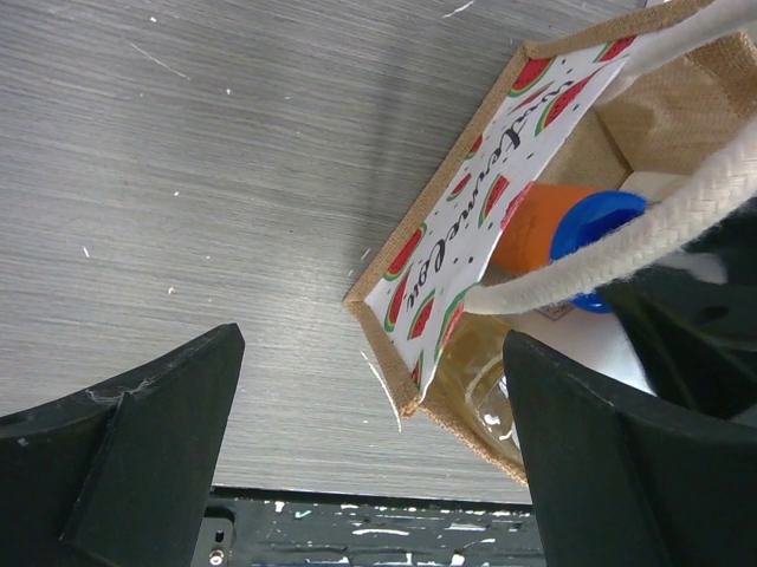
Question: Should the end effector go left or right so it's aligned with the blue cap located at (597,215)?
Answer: right

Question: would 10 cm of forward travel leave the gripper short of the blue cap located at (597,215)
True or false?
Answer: false

